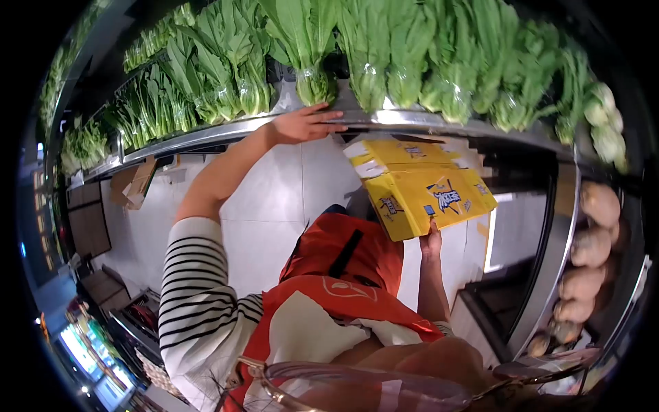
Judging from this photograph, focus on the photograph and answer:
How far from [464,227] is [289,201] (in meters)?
1.19

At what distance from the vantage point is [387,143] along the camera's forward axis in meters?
0.83

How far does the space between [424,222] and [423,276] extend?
0.17 metres

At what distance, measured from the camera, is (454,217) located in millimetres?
643

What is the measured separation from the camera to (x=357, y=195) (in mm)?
1260

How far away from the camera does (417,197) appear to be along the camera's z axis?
0.65 m

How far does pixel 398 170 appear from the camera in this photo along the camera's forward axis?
70.3cm

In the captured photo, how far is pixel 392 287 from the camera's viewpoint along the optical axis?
0.60 metres

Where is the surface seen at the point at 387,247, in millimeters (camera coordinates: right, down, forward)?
(172, 138, 707)

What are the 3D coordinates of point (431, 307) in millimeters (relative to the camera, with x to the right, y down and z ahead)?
(223, 241, 429)

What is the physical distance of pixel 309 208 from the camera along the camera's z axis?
132.8cm

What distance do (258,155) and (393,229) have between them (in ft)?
1.31

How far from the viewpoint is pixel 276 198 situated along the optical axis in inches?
51.77

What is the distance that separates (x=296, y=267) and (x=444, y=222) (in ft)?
1.57

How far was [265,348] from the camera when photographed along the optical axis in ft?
0.57

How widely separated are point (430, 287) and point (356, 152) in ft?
1.74

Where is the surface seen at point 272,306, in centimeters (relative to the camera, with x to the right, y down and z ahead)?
(-7.7, 11.5, 21.9)
